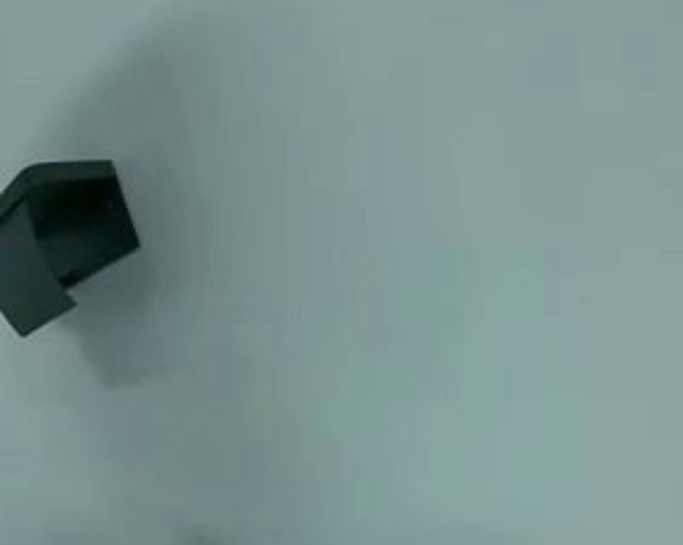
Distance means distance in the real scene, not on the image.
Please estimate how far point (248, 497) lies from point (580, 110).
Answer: Roughly 21.8 in.
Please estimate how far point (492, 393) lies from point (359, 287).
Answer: Roughly 6.4 in.
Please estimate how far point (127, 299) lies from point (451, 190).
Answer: Roughly 14.3 in.
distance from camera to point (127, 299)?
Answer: Close to 16.1 in.
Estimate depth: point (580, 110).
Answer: That's 10.3 in.
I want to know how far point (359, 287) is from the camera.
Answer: 13.2 in, roughly.
